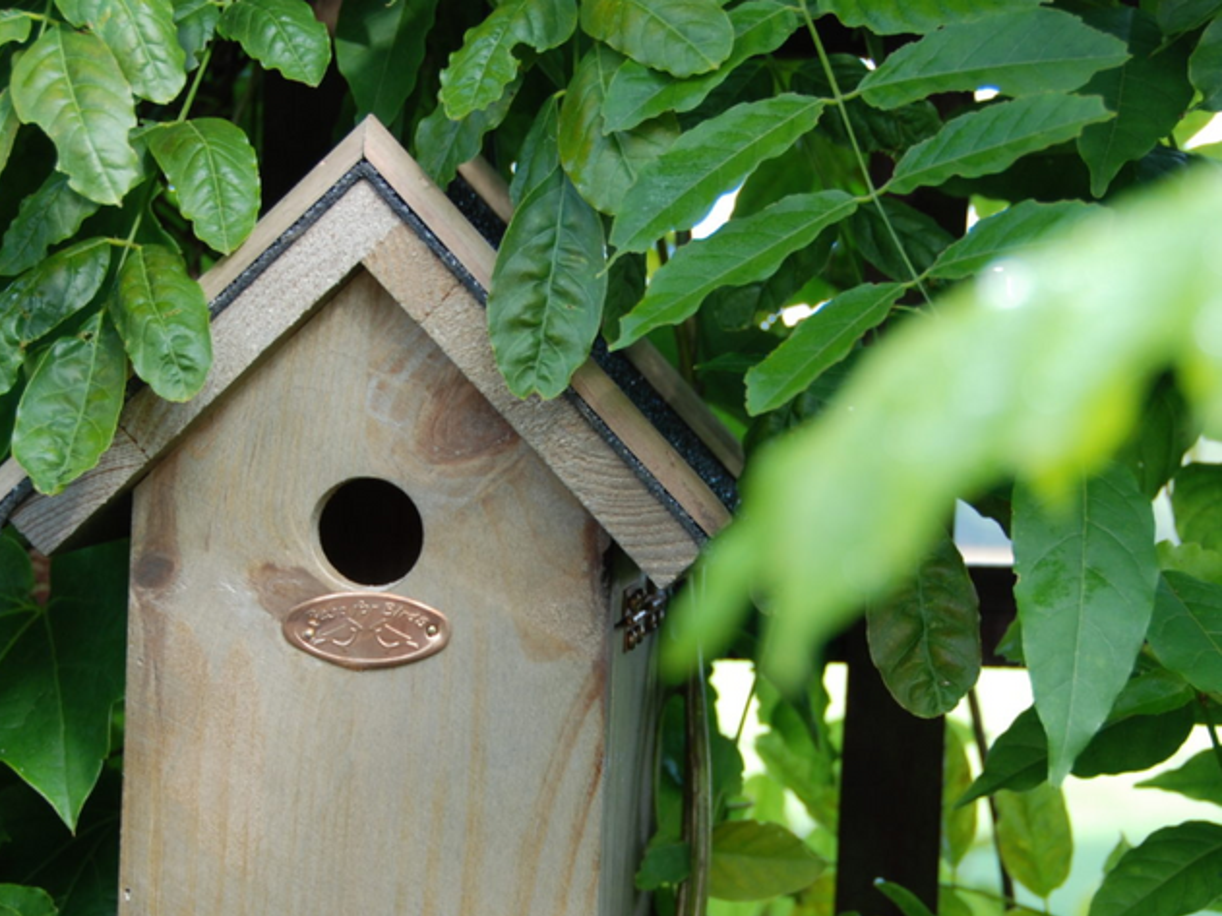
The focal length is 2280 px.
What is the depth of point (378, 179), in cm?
59.3
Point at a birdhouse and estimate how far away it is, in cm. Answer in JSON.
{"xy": [386, 727], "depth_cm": 61.8}
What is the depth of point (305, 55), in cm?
60.1
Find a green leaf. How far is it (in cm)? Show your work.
Position in the image: (1081, 603)
Edge pixels: (1058, 781), (1104, 471)
Apparent span = √((1104 - 1058)² + (781 - 471)²) = 313 px
Real span ≈ 6.9 cm
Distance = focal length × real span / apparent span = 2280 × 6.9 / 313 = 50.3 cm
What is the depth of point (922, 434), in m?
0.304
